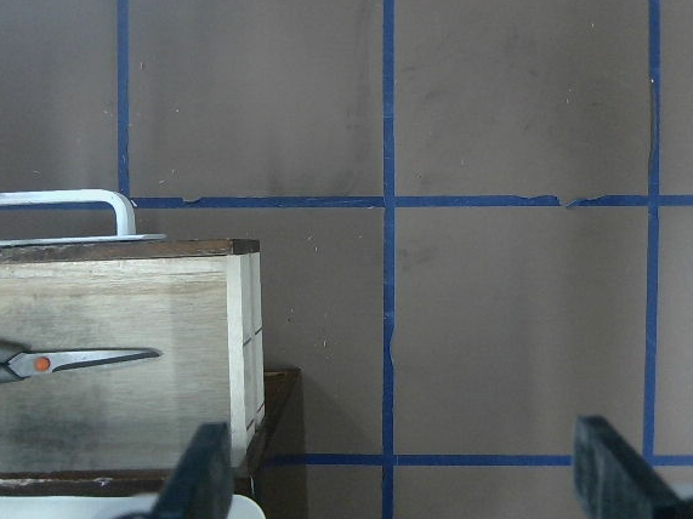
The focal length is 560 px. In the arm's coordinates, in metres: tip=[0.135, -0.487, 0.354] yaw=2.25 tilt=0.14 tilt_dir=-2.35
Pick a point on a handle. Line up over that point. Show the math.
Handle: pixel (119, 203)
Where the gripper would land: (379, 305)
Offset right in the picture: about -0.190 m
Offset up in the picture: about 0.090 m
Picture right, in the arm's axes = (cos(yaw), sin(yaw)) = (cos(2.25), sin(2.25)) = (-0.628, 0.778)
Picture up, in the arm's axes = (-sin(yaw), cos(yaw)) = (-0.778, -0.628)
Move = offset right * picture right + offset up * picture up = -0.190 * (-0.628, 0.778) + 0.090 * (-0.778, -0.628) = (0.049, -0.204) m
Goal = tip + move = (0.135, -0.487) + (0.049, -0.204) = (0.184, -0.691) m
Length of the move = sqrt(0.049^2 + (-0.204)^2) = 0.210 m
Lined up to begin with (within 0.02 m)? 0.210 >= 0.02, so no
